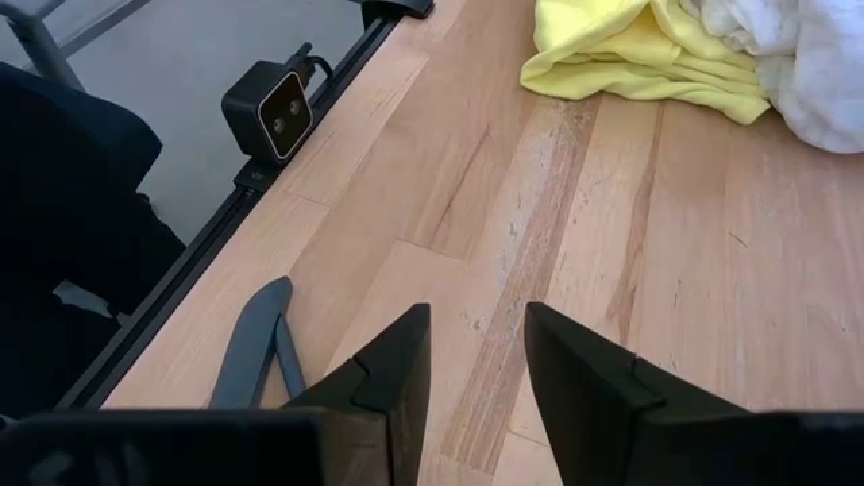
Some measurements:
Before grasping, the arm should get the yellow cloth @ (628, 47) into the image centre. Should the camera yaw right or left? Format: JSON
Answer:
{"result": "right"}
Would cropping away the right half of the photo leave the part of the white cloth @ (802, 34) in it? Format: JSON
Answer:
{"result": "no"}
